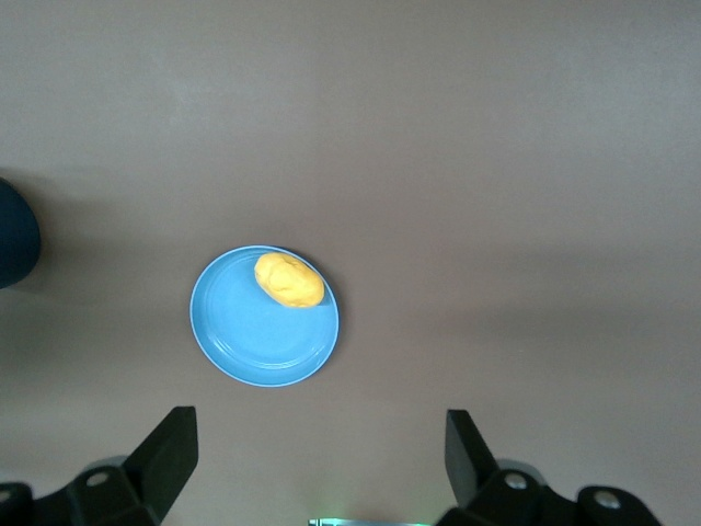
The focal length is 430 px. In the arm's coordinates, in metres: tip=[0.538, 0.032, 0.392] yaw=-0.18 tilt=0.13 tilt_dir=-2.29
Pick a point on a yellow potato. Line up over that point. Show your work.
Yellow potato: pixel (283, 276)
Spot straight below the gripper: (362, 242)
Error right in the image ≈ -0.092 m
Error up in the image ≈ -0.031 m
Image right, in the arm's axes = (cos(yaw), sin(yaw)) = (cos(-0.18), sin(-0.18)) = (0.984, -0.179)
Image up, in the arm's axes = (-sin(yaw), cos(yaw)) = (0.179, 0.984)
Move = error right × image right + error up × image up = -0.092 × (0.984, -0.179) + (-0.031) × (0.179, 0.984) = (-0.096, -0.014) m
Target = tip + move = (0.538, 0.032) + (-0.096, -0.014) = (0.442, 0.018) m
Distance to move = √((-0.096)² + (-0.014)²) = 0.097 m
Lined up before the move (within 0.02 m)? 0.097 ≥ 0.02, so no
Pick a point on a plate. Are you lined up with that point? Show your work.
Plate: pixel (268, 344)
Spot straight below the gripper: (362, 242)
Error right in the image ≈ -0.129 m
Error up in the image ≈ -0.141 m
Image right, in the arm's axes = (cos(yaw), sin(yaw)) = (cos(-0.18), sin(-0.18)) = (0.984, -0.179)
Image up, in the arm's axes = (-sin(yaw), cos(yaw)) = (0.179, 0.984)
Move = error right × image right + error up × image up = -0.129 × (0.984, -0.179) + (-0.141) × (0.179, 0.984) = (-0.152, -0.116) m
Target = tip + move = (0.538, 0.032) + (-0.152, -0.116) = (0.386, -0.084) m
Distance to move = √((-0.152)² + (-0.116)²) = 0.191 m
Lined up (within 0.02 m)? 0.191 ≥ 0.02, so no
